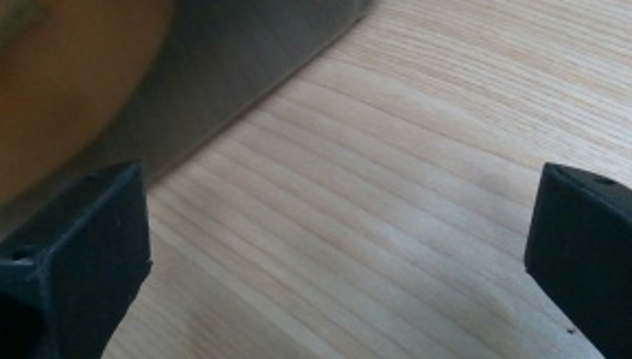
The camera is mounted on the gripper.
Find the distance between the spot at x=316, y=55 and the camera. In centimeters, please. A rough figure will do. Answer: Approximately 15 cm.
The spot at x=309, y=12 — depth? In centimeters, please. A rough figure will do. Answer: About 14 cm.
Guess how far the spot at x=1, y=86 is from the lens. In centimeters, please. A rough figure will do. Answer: The camera is 8 cm from the spot at x=1, y=86.
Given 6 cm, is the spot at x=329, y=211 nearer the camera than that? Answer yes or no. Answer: no
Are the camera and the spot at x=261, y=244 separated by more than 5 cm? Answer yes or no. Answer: yes
